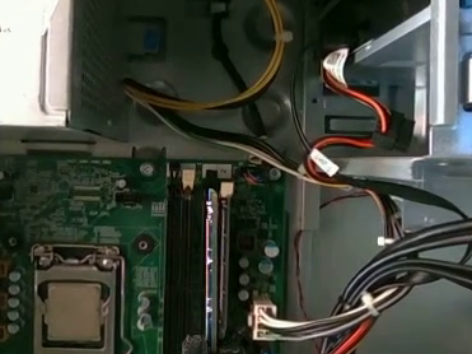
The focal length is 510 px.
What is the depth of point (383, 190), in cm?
22.5
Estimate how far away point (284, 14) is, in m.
0.29
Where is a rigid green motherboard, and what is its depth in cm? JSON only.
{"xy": [15, 268], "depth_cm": 28.6}
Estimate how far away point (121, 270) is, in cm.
28.4
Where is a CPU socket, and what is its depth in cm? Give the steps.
Position in the image: (78, 278)
Opposite edges: (34, 303), (120, 303)
Apparent span = 120 - 34 = 86 px
Actual span ≈ 4.7 cm
Depth = focal length * actual span / apparent span = 510 * 4.7 / 86 = 27.9 cm
